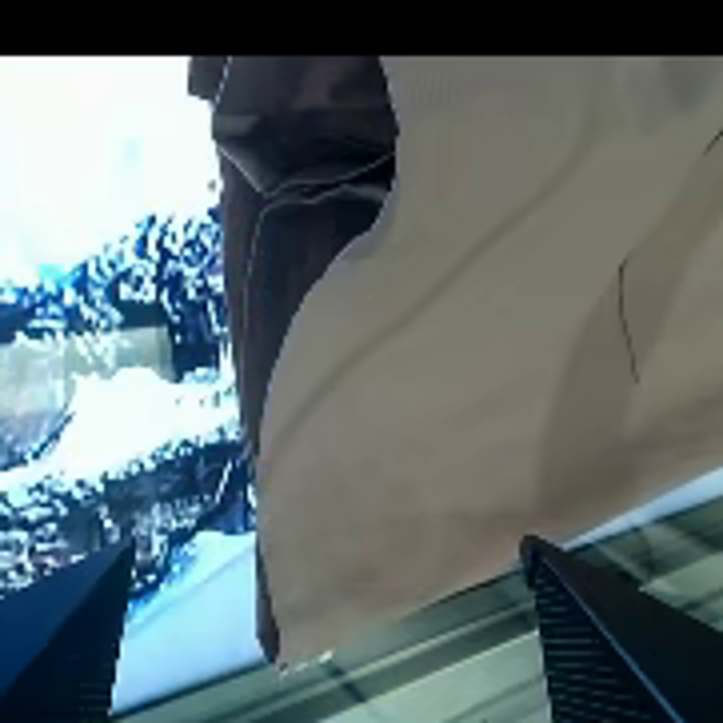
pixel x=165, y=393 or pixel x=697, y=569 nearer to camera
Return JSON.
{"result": "pixel x=165, y=393"}
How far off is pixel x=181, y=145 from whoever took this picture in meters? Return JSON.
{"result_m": 0.232}
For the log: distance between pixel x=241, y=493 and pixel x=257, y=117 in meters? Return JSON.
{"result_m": 0.109}
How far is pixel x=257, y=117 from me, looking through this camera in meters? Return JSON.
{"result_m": 0.229}
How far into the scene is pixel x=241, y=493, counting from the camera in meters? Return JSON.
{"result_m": 0.278}
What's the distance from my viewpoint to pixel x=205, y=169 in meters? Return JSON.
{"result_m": 0.238}
